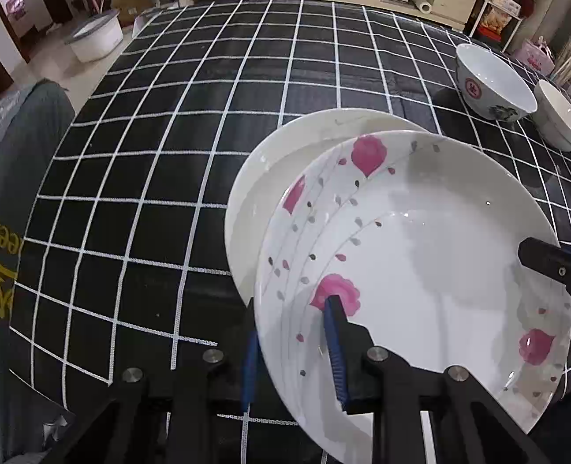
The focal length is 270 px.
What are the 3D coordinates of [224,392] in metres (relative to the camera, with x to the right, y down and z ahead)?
(-0.017, 0.045, 0.065)

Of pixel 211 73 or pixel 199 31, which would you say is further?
pixel 199 31

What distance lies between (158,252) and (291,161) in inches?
4.50

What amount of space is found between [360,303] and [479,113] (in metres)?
0.274

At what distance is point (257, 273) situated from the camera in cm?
10.6

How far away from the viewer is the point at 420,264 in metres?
0.142

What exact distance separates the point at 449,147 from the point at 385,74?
0.167 metres

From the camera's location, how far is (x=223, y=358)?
0.075 meters

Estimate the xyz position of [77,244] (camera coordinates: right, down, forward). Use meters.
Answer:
(-0.178, 0.010, 0.181)

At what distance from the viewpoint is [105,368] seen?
147 millimetres

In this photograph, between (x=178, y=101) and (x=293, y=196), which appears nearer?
(x=293, y=196)

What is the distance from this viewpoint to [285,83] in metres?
0.241

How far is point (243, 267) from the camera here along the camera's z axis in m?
0.146

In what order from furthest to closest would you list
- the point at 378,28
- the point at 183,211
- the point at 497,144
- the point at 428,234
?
the point at 378,28, the point at 497,144, the point at 183,211, the point at 428,234

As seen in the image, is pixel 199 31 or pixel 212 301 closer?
pixel 212 301

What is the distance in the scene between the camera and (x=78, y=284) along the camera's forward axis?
0.169m

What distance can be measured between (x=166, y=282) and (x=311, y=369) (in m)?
0.116

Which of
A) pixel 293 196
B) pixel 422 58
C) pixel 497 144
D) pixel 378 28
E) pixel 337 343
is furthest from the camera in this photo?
pixel 378 28

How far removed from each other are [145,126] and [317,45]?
0.723 ft

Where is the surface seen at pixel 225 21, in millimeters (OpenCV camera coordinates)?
(-91, -308, 301)

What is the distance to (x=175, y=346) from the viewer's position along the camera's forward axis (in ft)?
0.514

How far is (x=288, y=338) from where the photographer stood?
10.8cm

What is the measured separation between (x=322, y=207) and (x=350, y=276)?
3.9 cm
